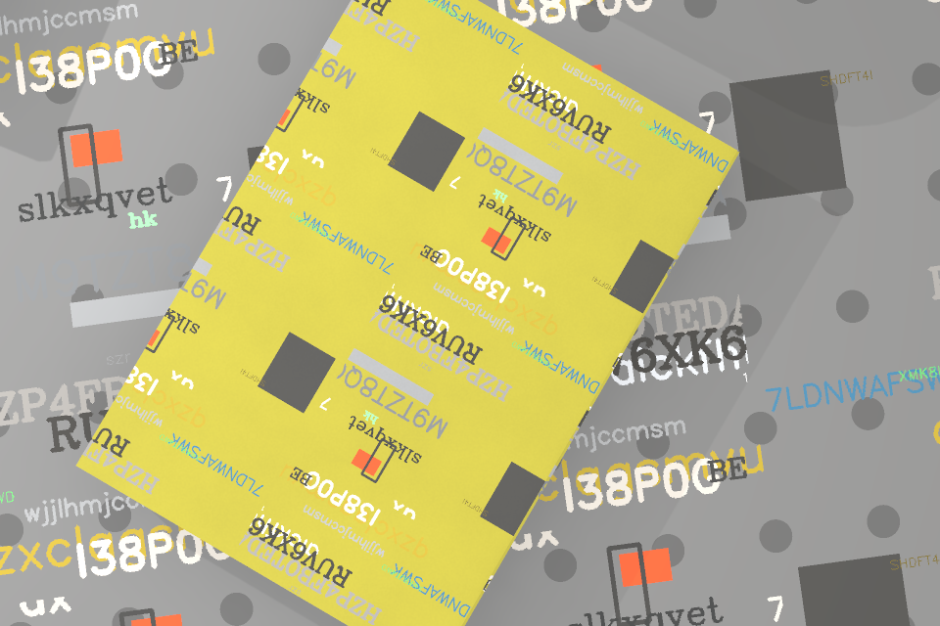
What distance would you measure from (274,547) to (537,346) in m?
0.110

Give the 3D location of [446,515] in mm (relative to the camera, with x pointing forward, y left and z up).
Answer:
(487, 8, -68)

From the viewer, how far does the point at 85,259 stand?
0.511 m

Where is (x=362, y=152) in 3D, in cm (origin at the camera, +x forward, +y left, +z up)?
(49.1, 3.6, 5.4)

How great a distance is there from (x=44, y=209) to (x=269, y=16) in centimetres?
10.4

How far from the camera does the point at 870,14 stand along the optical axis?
51.4 centimetres

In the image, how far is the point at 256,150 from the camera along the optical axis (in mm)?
512

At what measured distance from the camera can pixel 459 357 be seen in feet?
1.605

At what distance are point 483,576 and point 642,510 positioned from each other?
0.206 feet

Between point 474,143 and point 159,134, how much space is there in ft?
0.370

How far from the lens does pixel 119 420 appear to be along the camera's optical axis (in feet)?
1.602

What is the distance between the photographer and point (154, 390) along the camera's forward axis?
0.489m

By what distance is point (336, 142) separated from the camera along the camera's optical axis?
492 mm

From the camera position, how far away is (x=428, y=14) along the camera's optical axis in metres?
0.493

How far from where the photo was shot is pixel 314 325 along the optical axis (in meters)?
0.489

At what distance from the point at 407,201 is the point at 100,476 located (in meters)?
0.138

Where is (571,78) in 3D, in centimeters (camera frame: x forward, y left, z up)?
(49.2, -3.4, 7.9)

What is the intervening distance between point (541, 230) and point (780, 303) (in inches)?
3.55
